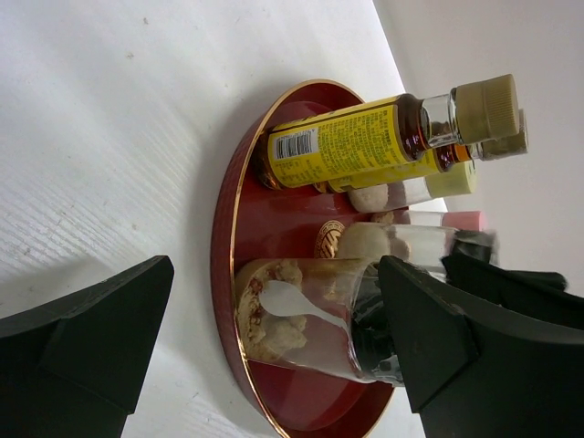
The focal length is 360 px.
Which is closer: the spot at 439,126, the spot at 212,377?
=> The spot at 439,126
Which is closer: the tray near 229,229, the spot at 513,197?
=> The tray near 229,229
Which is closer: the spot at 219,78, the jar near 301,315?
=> The jar near 301,315
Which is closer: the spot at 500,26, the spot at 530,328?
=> The spot at 530,328
